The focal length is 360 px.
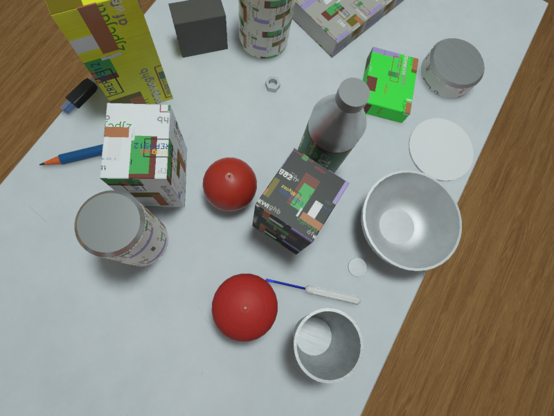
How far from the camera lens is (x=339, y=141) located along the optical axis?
0.378 m

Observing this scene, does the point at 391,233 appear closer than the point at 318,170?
No

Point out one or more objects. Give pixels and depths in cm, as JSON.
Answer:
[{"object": "marker", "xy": [75, 155], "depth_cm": 46.9}, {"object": "cup", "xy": [327, 345], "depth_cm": 45.2}, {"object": "box", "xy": [298, 202], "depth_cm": 37.3}, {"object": "coin", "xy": [357, 267], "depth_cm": 48.0}]

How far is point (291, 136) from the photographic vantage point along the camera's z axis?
0.518m

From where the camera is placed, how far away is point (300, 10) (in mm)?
538

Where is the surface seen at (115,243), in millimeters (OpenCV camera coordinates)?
(-153, 34, 343)

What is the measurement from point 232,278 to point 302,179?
0.139 m

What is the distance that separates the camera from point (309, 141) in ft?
1.357

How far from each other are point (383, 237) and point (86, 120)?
0.435m

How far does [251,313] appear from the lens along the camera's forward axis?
389 millimetres

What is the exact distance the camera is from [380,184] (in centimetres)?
47.3

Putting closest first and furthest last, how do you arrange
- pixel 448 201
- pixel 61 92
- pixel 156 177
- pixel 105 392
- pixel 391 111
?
1. pixel 156 177
2. pixel 105 392
3. pixel 448 201
4. pixel 391 111
5. pixel 61 92

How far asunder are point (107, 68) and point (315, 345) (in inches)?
16.02

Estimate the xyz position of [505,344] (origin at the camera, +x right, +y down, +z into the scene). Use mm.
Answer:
(889, 529, 1410)

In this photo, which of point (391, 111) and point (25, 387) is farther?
point (391, 111)

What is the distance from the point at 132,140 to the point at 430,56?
435mm

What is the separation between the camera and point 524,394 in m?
1.372

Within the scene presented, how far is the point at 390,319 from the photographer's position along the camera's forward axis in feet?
1.543
